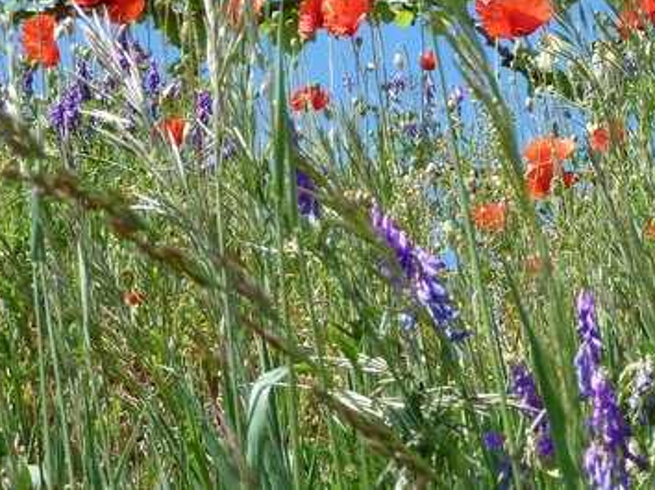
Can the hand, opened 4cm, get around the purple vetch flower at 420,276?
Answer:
yes
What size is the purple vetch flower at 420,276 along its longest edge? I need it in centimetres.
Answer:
about 7.1cm
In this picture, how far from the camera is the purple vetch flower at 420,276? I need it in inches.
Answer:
about 43.1in
